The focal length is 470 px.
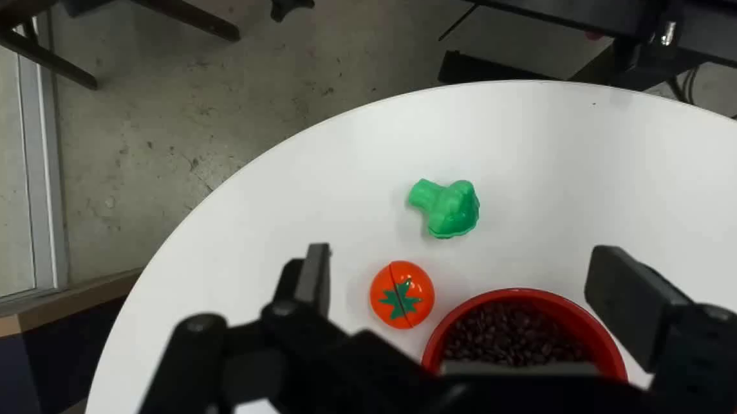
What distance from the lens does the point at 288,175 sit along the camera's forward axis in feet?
1.579

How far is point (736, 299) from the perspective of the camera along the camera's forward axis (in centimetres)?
41.1

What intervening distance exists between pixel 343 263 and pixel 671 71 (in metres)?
0.347

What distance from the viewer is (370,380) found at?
85 millimetres

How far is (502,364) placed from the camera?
424mm

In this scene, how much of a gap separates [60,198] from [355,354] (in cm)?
175.3

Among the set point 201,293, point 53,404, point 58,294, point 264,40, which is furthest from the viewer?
point 264,40

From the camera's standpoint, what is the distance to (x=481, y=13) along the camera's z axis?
1.273 metres

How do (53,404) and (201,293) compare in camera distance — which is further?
(53,404)

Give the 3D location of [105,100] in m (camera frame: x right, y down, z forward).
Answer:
(-0.831, -0.336, 1.491)

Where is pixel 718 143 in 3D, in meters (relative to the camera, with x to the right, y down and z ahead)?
(0.302, -0.055, 0.408)

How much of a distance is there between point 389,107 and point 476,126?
3.35 inches

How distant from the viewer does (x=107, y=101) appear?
58.63 inches

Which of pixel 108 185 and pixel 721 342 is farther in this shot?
pixel 108 185

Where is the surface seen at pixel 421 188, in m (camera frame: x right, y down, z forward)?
(0.048, -0.017, 0.430)

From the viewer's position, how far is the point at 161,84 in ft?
4.771

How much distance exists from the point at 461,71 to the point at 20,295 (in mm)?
1494

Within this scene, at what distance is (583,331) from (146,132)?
1423 millimetres

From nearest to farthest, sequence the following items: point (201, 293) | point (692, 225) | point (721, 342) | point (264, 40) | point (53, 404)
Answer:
point (721, 342) → point (692, 225) → point (201, 293) → point (53, 404) → point (264, 40)

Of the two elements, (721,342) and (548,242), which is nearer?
(721,342)

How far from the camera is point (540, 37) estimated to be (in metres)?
1.248

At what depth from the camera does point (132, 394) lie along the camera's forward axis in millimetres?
528

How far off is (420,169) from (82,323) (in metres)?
0.899
